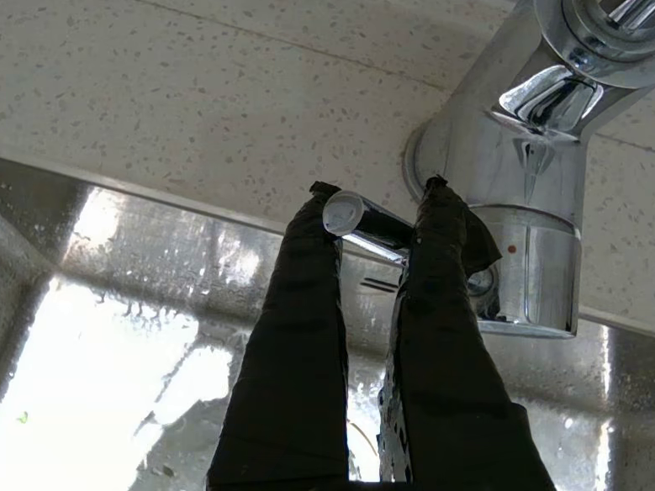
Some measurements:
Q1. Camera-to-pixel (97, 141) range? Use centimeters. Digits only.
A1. 23.9

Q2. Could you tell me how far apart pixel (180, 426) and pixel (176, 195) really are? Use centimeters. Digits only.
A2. 22.7

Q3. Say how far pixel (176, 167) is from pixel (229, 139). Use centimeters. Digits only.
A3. 2.7

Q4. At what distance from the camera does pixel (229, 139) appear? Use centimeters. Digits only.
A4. 24.8

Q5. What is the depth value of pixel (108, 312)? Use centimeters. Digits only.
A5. 40.1

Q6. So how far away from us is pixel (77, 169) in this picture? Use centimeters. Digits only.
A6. 23.6

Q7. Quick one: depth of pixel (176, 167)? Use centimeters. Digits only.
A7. 24.2

